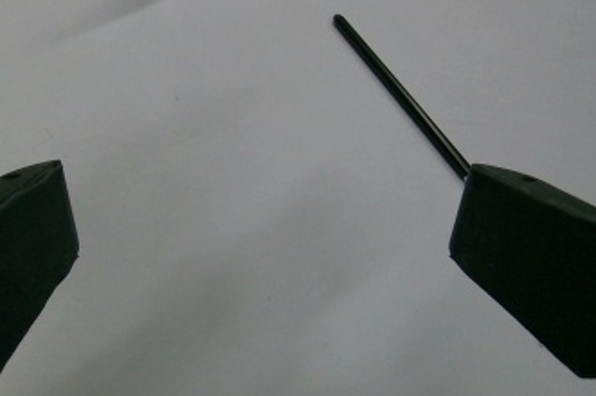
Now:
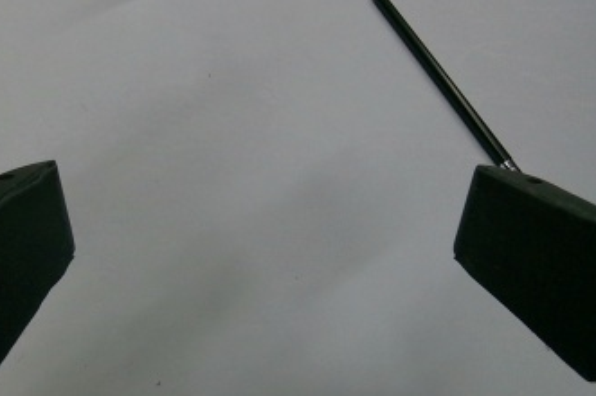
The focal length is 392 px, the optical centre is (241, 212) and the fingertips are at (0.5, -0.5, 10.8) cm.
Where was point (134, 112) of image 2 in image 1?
[102, 136]
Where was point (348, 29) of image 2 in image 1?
[312, 53]
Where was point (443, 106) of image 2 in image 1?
[410, 126]
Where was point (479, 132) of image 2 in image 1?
[445, 150]
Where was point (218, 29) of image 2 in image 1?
[187, 55]
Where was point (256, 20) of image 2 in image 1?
[224, 46]
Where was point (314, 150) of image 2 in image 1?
[288, 172]
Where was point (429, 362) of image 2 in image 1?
[420, 378]
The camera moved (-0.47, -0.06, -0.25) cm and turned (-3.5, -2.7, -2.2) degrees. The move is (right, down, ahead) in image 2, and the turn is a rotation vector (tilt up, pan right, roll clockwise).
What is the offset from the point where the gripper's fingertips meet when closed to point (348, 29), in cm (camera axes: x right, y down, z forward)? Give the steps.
In image 1: (312, 53)
Lens distortion: small
Without the rotation = (312, 53) rotated by (3.5, 2.7, 2.2) degrees = (340, 26)
Parallax in x = 340 − 348 = -8 px, too small to triangulate
Estimated depth ≈ 20.6 cm
Right of the camera = (x − centre x) × depth ÷ focal length = (348 − 241) × 20.6 ÷ 392 = 5.6 cm
Down from the camera = (y − centre y) × depth ÷ focal length = (29 − 212) × 20.6 ÷ 392 = -9.6 cm
From the fingertips = (right, down, depth) − fingertips = (5.6, -9.6, 20.6) − (0.5, -0.5, 10.8) = (5.1, -9.1, 9.8) cm
Would the fingertips close on that exact spot? no
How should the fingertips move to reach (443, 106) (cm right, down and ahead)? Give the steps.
In image 1: (410, 126)
Lens distortion: small
Without the rotation = (410, 126) rotated by (3.5, 2.7, 2.2) degrees = (439, 106)
Parallax in x = 439 − 443 = -4 px, too small to triangulate
Estimated depth ≈ 19.0 cm
Right of the camera = (x − centre x) × depth ÷ focal length = (443 − 241) × 19.0 ÷ 392 = 9.8 cm
Down from the camera = (y − centre y) × depth ÷ focal length = (106 − 212) × 19.0 ÷ 392 = -5.1 cm
From the fingertips = (right, down, depth) − fingertips = (9.8, -5.1, 19.0) − (0.5, -0.5, 10.8) = (9.3, -4.6, 8.2) cm
Would the fingertips close on that exact spot? no
